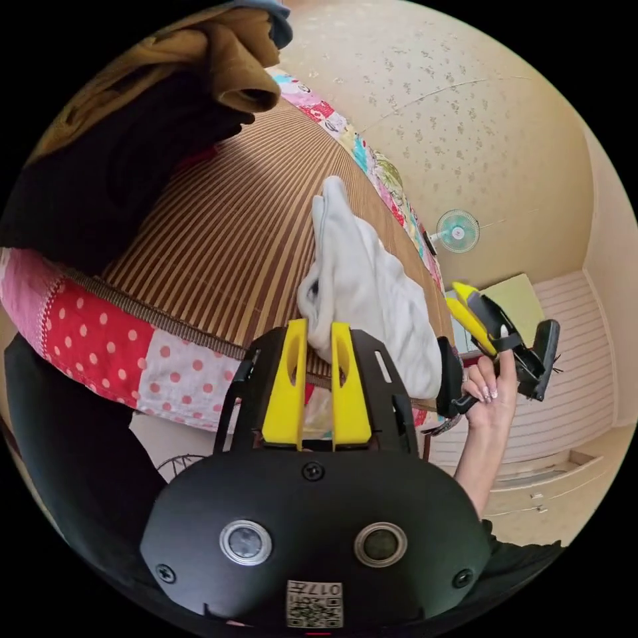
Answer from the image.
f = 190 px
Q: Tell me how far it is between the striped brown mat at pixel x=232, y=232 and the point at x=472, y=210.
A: 1963mm
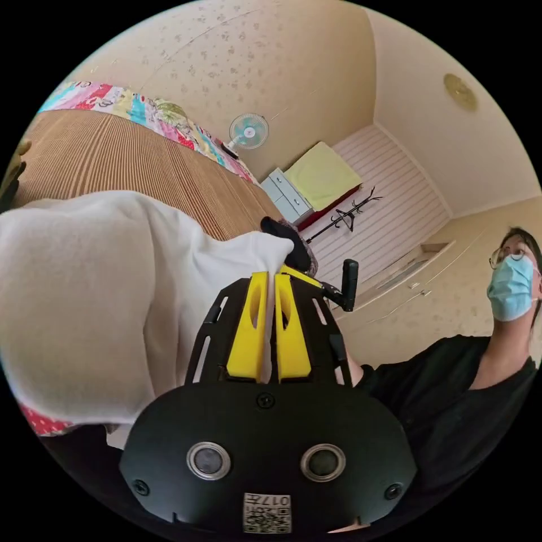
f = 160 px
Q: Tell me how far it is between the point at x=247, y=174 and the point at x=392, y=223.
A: 2340mm
